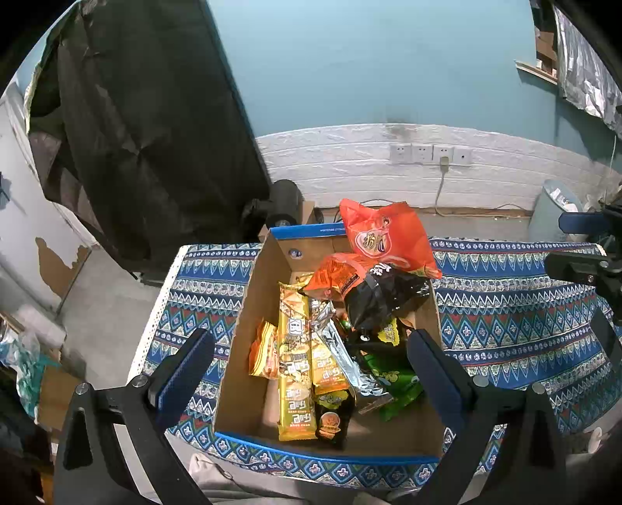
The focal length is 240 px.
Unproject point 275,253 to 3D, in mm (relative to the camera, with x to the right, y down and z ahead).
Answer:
(-55, -14, 385)

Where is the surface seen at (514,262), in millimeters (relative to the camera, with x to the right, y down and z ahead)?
(399, 0, 339)

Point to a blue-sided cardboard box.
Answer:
[248,310]

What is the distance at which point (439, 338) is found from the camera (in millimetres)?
208

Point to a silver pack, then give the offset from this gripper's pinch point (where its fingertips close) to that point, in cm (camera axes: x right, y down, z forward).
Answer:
(343, 357), offset (3.8, 7.1, 12.0)

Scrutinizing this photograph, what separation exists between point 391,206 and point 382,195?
764 millimetres

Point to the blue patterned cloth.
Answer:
(524, 322)

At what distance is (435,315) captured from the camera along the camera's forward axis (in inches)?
8.86

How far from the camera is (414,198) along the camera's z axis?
36.45 inches

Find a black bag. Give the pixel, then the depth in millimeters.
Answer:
(381, 299), 236 millimeters

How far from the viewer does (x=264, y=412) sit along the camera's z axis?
287mm

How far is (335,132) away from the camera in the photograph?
2.507ft

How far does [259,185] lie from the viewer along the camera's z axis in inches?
34.85

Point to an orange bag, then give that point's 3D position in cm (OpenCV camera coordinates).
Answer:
(388, 237), at (8.5, -2.7, 24.5)

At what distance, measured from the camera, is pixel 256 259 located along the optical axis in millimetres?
332

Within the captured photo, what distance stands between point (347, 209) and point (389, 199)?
73.9 cm

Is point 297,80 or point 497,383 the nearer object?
point 497,383

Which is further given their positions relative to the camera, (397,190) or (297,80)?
(397,190)

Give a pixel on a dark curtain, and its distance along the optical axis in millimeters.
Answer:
[147, 136], 377 millimeters

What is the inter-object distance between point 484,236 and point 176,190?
1.126 m

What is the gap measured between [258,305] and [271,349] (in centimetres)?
6.4

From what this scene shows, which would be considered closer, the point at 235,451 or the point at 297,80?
the point at 235,451

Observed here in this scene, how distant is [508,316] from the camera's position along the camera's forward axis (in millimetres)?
294
